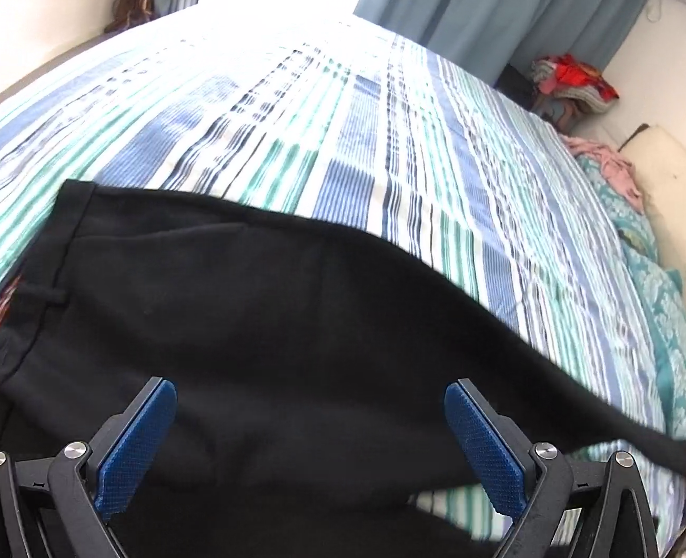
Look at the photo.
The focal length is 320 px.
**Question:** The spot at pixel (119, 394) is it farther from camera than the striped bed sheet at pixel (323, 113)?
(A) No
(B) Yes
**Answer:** A

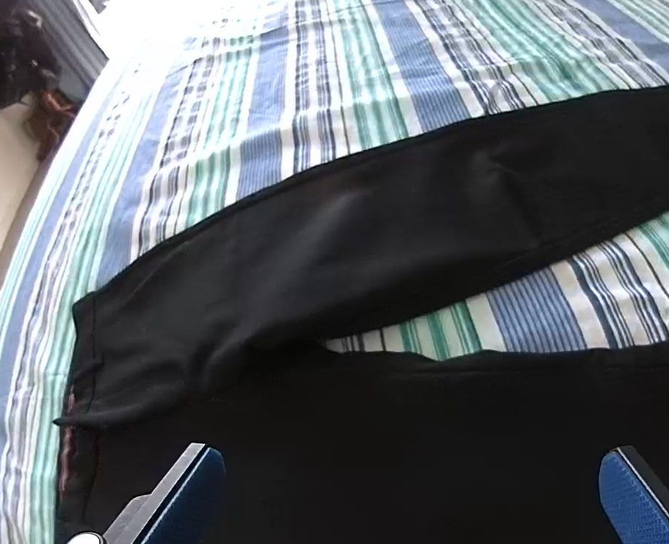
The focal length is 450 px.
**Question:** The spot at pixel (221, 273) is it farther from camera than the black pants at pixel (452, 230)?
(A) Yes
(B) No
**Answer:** A

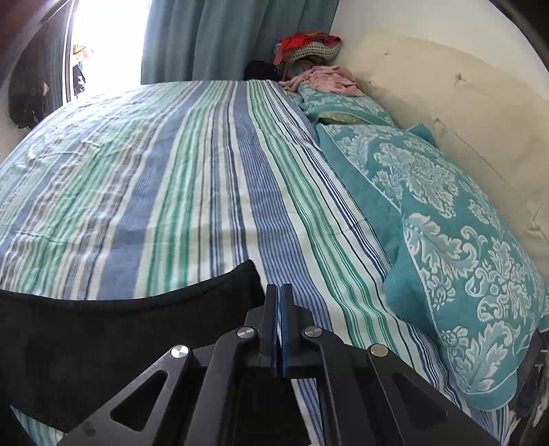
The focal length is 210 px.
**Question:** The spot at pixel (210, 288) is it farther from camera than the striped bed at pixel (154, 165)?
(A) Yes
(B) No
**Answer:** B

